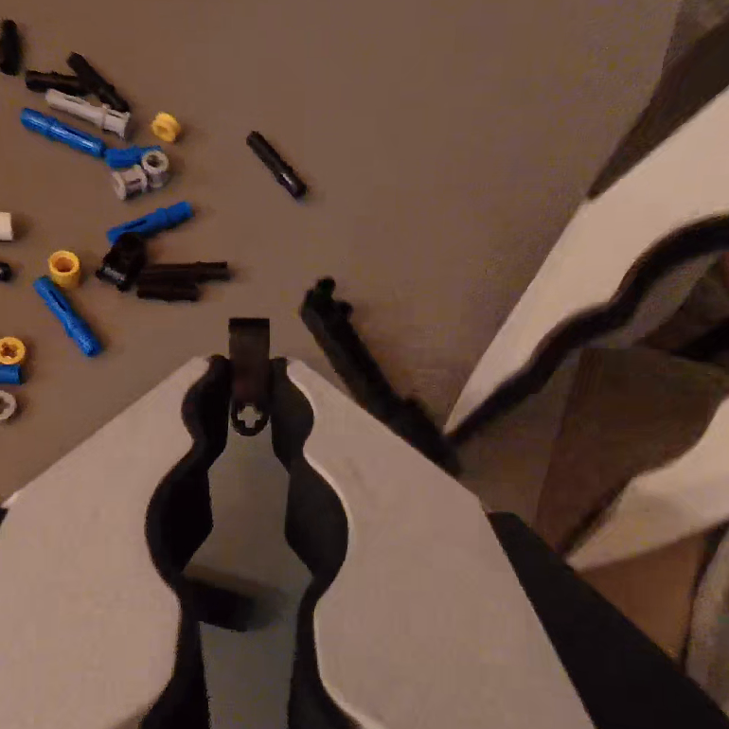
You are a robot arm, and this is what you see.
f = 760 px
Give the 3D distance separating the point at (661, 540) and the point at (457, 190). No need to be exact. About 5 inches apart.
What's the range from the camera to the point at (686, 514)? No need to be exact. I'd estimate 7 inches.
From the camera, how far is the point at (661, 540)? No need to be exact. Roughly 7 inches.
Of the point at (485, 244) and the point at (582, 99), which has the smaller depth? It looks like the point at (485, 244) is nearer.
Which one is more distant from the lens: the point at (259, 449) or the point at (457, 190)? Farther: the point at (457, 190)
For the log: distance between the point at (582, 99) and the point at (259, 449)? No need to be exact. My estimate is 7 inches.
